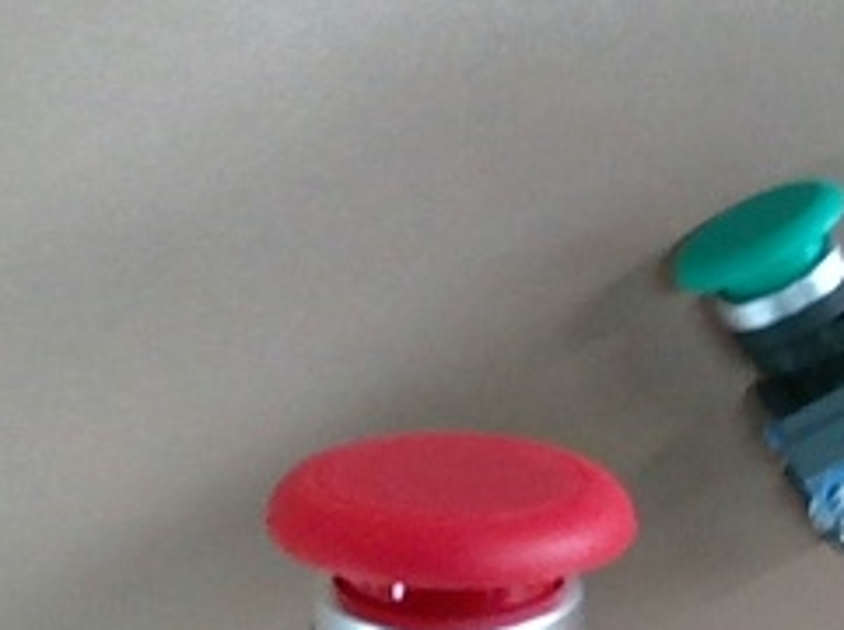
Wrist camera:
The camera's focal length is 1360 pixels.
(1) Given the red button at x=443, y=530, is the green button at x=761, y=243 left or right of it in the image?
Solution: Right
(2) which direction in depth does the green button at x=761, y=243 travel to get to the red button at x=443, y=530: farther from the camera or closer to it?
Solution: Closer
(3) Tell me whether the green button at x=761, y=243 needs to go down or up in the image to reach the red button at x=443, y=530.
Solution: Down
